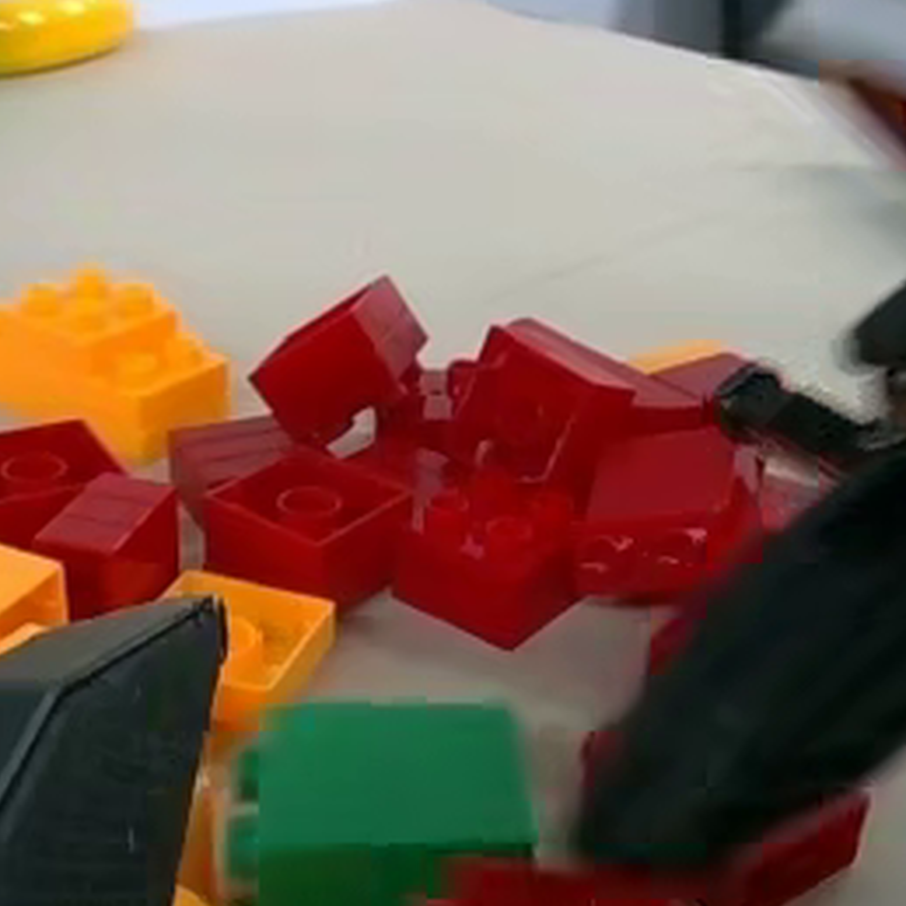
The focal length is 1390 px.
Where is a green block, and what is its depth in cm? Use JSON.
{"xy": [365, 813], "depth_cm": 19.1}
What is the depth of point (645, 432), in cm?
29.9
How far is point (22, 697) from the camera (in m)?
0.076
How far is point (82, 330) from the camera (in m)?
0.331
